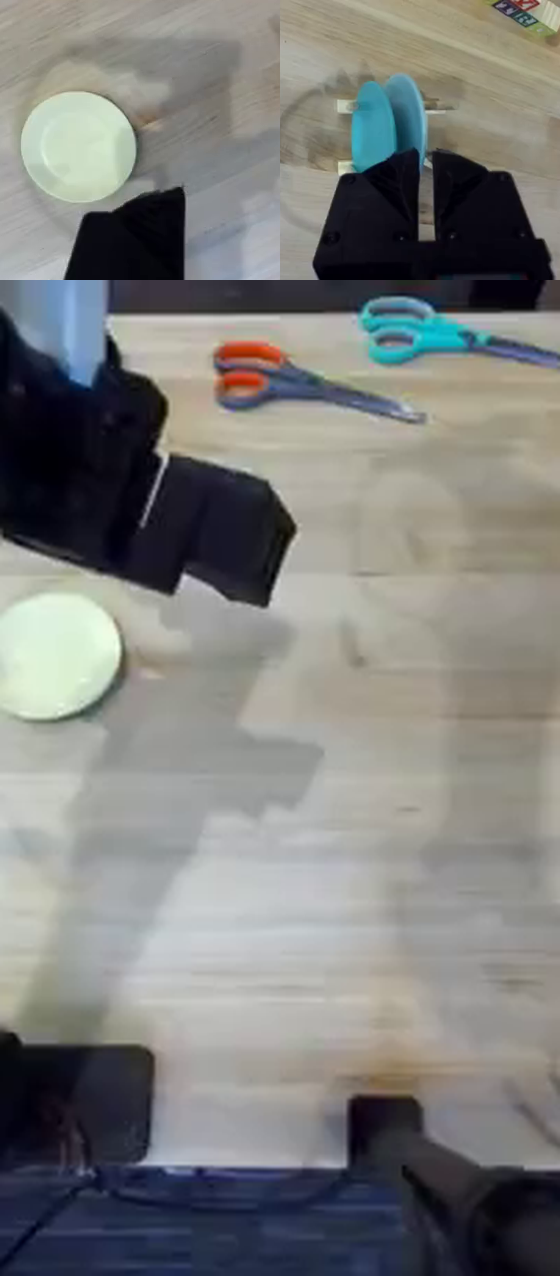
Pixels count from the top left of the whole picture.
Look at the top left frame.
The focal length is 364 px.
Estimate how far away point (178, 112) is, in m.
0.386
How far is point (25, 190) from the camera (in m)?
0.385
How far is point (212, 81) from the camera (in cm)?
38.3
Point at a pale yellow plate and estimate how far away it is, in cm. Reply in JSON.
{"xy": [79, 148], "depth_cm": 37.7}
